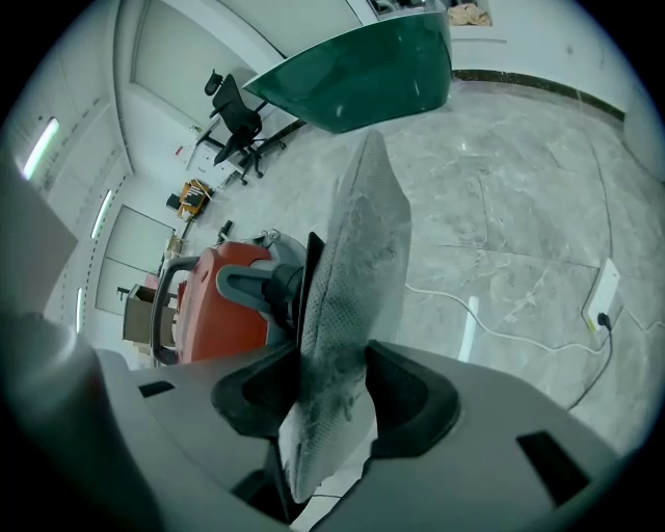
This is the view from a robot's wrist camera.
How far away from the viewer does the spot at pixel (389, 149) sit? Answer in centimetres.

About 63.1 centimetres.

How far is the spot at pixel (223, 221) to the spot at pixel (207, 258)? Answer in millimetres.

About 1923 millimetres.

